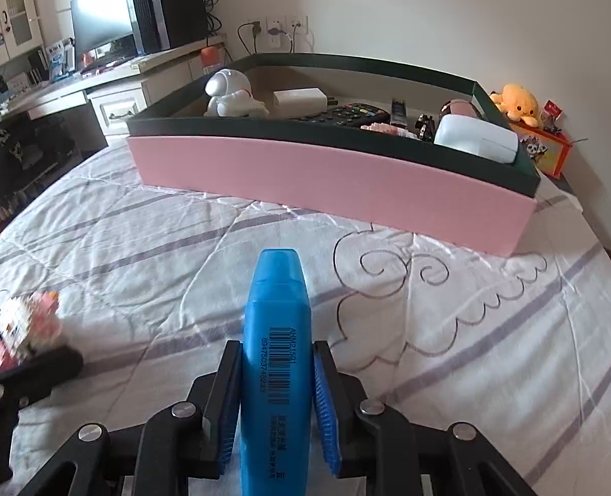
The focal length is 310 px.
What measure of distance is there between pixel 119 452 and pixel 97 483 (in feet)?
0.04

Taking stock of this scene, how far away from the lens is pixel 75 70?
1294 mm

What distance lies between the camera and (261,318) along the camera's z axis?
0.11 meters

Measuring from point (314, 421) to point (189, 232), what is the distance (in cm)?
13.4

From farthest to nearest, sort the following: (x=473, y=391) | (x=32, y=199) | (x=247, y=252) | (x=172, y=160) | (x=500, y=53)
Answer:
(x=32, y=199) > (x=500, y=53) > (x=172, y=160) > (x=247, y=252) > (x=473, y=391)

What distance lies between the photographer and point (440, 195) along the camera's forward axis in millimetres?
162

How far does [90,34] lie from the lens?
102.6cm

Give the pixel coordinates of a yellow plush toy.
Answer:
[519,104]

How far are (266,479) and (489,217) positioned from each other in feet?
0.56

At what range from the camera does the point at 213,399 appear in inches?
3.06

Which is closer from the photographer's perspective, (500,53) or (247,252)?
(247,252)

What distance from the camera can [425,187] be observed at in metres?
0.16

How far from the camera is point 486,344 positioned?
127mm

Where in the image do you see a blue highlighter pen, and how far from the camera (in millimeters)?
(278,357), 103 millimeters

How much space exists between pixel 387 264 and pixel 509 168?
0.09 meters

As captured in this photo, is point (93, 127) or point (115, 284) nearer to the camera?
point (115, 284)

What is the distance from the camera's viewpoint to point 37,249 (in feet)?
0.59

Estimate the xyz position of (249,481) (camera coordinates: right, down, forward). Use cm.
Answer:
(-1.7, 7.9, 8.3)

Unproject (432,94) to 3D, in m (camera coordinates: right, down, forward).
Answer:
(0.153, -0.183, 0.317)
